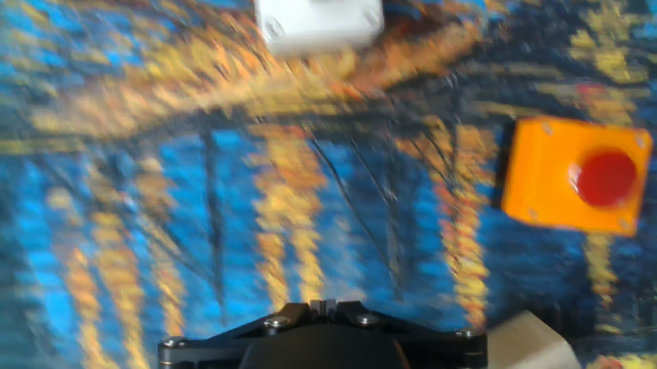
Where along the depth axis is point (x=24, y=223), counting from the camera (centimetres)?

36.6 centimetres.

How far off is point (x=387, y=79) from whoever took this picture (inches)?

Looks like 14.5 inches.

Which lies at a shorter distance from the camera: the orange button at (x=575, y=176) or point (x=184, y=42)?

The orange button at (x=575, y=176).

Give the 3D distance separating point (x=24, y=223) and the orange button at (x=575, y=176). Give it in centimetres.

40.5 centimetres or so.

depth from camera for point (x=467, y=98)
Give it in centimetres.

37.1 centimetres or so.

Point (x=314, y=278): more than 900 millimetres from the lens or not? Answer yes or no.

no

